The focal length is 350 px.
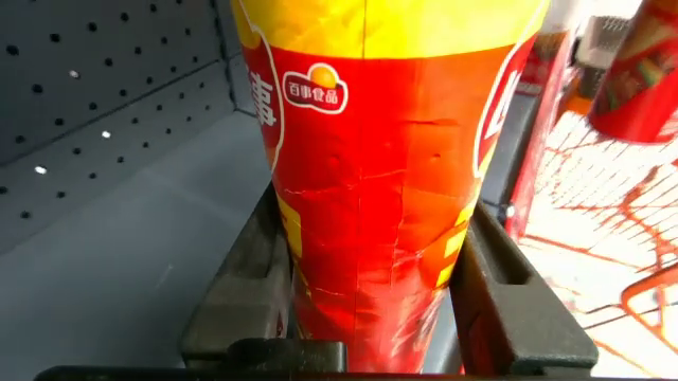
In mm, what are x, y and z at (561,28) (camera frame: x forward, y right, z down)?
(362, 235, -176)

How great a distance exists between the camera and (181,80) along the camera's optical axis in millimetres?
309

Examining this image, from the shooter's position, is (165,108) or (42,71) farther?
(165,108)

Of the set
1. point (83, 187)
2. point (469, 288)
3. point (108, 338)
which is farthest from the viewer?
point (83, 187)

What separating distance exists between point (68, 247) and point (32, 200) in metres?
0.044

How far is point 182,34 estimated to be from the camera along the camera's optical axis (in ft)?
0.964

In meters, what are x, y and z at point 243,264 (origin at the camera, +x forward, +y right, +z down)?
(0.087, -0.024, 0.017)

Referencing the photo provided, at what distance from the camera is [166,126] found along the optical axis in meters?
0.312

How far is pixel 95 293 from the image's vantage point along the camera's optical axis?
208mm

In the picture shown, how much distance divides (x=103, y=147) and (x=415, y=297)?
10.97 inches

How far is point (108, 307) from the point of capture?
7.99 inches

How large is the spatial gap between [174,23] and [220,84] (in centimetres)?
7.5

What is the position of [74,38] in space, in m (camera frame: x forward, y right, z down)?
(0.226, -0.174, -0.103)

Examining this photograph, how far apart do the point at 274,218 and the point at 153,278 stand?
16.0 centimetres

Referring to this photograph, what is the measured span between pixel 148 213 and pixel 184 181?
41 millimetres

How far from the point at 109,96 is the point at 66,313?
0.157 metres

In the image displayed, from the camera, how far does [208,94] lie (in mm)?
342

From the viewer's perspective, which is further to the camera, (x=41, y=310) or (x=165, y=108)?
(x=165, y=108)

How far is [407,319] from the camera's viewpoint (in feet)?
0.319

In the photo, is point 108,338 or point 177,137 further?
point 177,137

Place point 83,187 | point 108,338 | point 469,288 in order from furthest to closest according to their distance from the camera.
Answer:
point 83,187, point 108,338, point 469,288

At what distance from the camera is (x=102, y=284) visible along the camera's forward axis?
0.213 m

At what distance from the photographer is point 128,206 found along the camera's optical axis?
261mm
